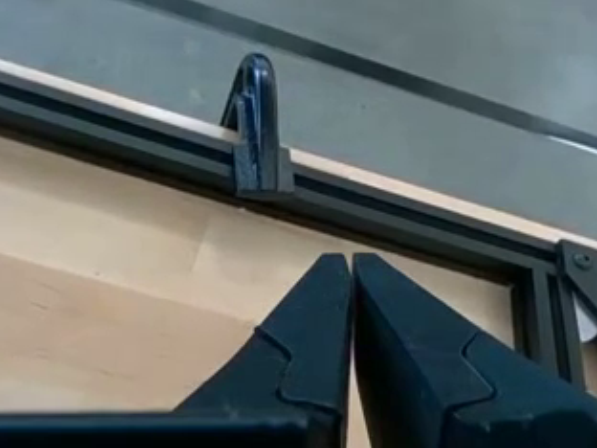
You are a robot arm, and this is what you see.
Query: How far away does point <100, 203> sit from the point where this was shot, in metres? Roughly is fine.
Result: The depth is 0.27 m.
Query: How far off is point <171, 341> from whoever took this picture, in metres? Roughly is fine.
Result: The depth is 0.24 m.
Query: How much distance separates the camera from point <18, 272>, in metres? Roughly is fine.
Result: It's about 0.24 m away.
